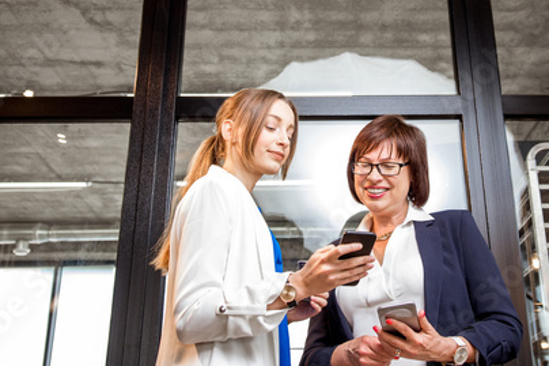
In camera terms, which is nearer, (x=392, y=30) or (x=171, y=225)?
(x=171, y=225)

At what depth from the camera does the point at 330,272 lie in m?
1.60

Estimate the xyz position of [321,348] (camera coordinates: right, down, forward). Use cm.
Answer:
(13, 42, 198)

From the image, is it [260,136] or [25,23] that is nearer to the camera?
[260,136]

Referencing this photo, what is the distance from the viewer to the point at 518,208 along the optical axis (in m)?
2.82

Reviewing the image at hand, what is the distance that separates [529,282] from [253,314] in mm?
1602

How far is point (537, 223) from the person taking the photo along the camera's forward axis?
2.84 metres

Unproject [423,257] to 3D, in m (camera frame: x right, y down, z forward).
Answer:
(0.39, 0.19, 1.95)

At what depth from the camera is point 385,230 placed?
6.84 ft

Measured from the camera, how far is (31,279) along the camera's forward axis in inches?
168

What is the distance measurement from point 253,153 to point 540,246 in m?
1.48

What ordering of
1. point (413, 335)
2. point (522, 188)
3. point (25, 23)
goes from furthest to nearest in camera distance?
point (25, 23) > point (522, 188) > point (413, 335)

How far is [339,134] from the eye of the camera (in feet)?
9.91

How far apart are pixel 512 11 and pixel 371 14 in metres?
0.63

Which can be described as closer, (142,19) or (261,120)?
(261,120)

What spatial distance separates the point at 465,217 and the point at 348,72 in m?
1.24

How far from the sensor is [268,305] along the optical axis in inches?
64.6

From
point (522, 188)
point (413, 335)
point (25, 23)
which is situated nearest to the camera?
point (413, 335)

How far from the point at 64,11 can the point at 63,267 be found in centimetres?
127

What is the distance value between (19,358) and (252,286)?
87.2 inches

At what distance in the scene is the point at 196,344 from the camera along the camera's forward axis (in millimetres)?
1625

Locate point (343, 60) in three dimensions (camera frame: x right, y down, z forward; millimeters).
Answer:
(296, -526, 3148)

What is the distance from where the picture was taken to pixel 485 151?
114 inches
